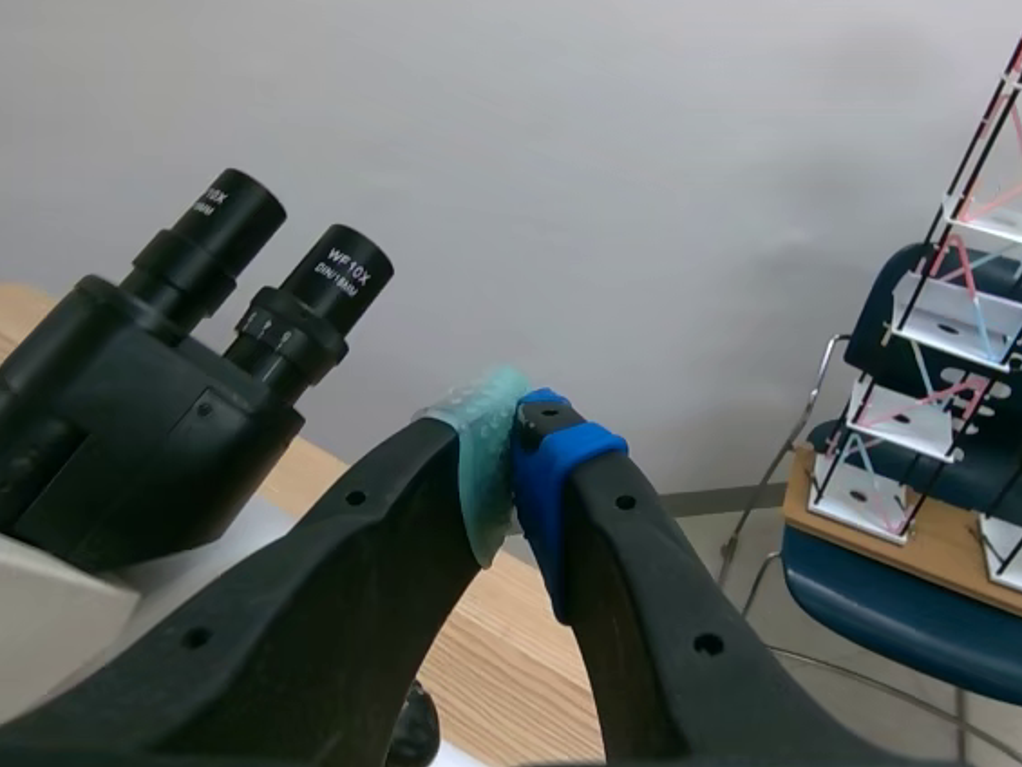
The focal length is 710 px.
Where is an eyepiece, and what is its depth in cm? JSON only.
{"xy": [321, 301], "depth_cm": 24.0}
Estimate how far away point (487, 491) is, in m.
0.118
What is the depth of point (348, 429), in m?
1.279
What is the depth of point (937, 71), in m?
1.161
